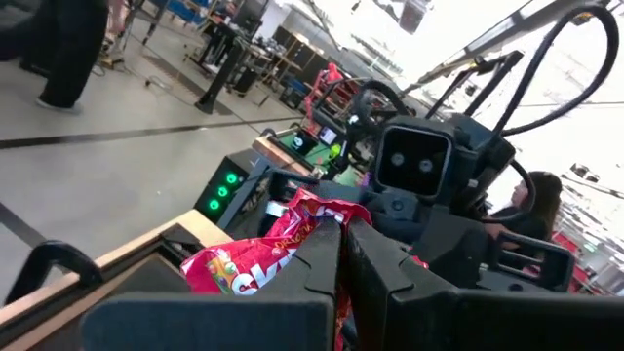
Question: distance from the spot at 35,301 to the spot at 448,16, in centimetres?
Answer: 511.8 centimetres

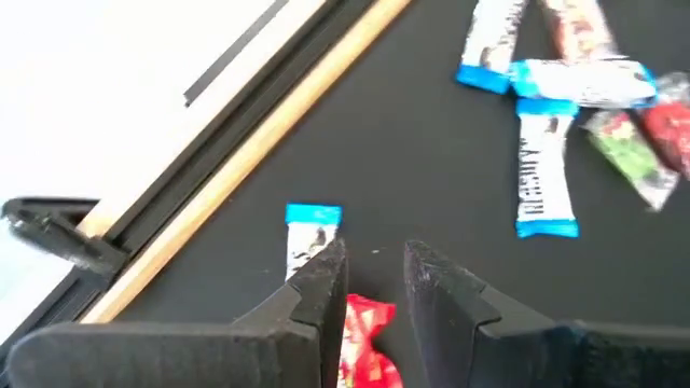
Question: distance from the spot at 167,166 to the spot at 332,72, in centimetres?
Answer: 12.5 centimetres

